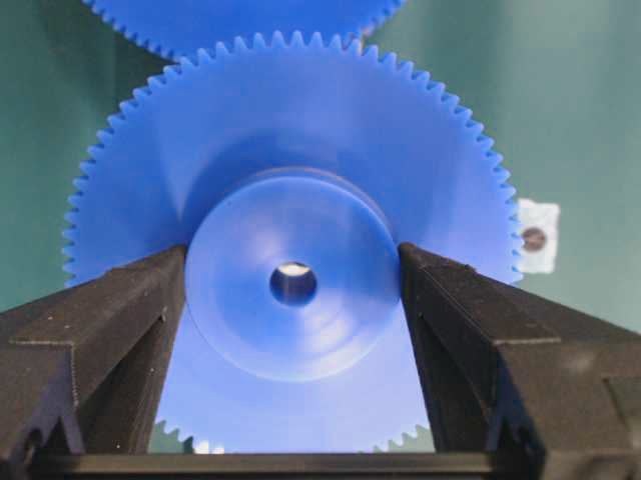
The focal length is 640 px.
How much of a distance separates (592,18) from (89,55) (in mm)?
212

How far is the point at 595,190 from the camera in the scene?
270mm

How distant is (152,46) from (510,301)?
0.160 metres

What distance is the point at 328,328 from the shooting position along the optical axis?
0.161 meters

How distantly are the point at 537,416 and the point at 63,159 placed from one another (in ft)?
0.796

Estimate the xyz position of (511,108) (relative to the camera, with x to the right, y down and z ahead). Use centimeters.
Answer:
(8.5, -5.4, 26.7)

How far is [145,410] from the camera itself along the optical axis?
0.434 feet

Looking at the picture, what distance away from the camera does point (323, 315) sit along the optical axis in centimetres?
16.0

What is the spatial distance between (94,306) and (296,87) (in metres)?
0.074

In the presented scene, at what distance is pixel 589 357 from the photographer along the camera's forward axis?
0.092m

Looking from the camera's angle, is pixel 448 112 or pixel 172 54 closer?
pixel 448 112

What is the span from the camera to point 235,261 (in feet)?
0.512

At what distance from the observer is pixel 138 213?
16.6 cm

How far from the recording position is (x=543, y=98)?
266mm

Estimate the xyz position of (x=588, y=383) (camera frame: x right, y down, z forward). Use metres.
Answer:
(0.039, 0.021, 0.089)

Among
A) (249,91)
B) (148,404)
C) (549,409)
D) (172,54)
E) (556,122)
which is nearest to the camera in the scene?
(549,409)

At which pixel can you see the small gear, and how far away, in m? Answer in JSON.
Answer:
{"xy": [292, 275], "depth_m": 0.166}

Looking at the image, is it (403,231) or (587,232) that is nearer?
(403,231)
